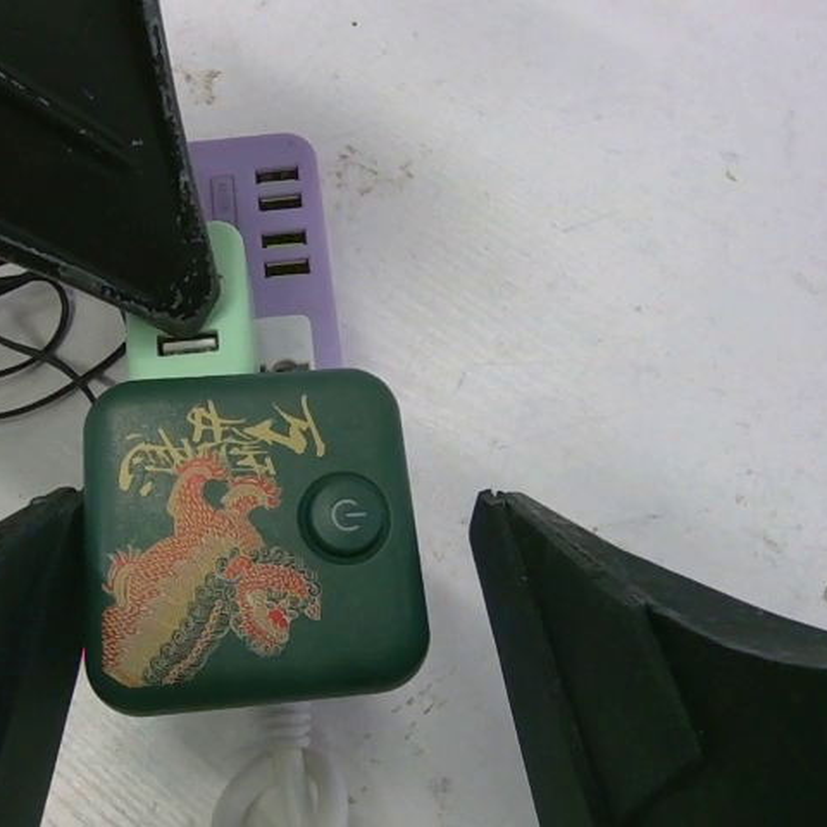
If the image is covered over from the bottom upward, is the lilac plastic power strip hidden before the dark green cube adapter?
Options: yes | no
no
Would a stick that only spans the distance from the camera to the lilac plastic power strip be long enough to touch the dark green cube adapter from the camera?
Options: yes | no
yes
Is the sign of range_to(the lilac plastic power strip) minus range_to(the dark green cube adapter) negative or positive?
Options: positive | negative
positive
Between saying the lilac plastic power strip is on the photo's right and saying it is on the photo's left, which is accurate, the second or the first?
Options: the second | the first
the second
